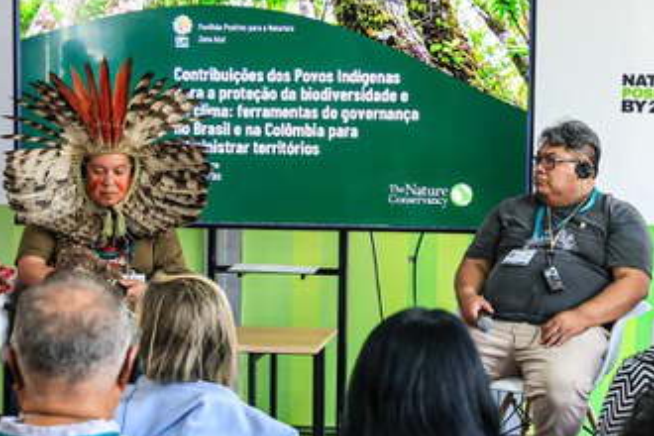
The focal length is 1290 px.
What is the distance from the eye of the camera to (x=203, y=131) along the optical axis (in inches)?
203

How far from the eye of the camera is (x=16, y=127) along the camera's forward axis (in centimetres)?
536

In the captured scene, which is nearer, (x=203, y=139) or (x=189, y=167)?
(x=189, y=167)

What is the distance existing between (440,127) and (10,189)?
1708 millimetres

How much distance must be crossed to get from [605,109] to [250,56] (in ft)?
4.92

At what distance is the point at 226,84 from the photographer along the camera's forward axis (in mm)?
5140

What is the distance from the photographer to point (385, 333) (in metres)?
2.01

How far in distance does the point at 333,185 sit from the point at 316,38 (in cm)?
58

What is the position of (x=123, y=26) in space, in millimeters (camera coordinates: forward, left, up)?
(5169, 805, 761)

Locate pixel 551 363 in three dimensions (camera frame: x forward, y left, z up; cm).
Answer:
(441, -78, -50)

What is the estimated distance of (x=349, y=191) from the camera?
5.12 metres

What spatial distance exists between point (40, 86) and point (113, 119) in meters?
0.31

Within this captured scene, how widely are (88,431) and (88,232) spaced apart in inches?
90.0

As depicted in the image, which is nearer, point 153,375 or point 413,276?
point 153,375

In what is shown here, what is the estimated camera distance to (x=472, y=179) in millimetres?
5036

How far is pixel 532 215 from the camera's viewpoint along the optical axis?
4.65 m

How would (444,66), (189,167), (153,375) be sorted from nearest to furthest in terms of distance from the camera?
(153,375), (189,167), (444,66)

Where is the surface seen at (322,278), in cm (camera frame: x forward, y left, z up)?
(562, 2, -26)

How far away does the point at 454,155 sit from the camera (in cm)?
504

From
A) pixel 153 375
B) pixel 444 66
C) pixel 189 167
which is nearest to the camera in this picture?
pixel 153 375

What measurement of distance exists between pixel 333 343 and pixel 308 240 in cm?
50

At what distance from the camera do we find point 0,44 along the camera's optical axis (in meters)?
5.60
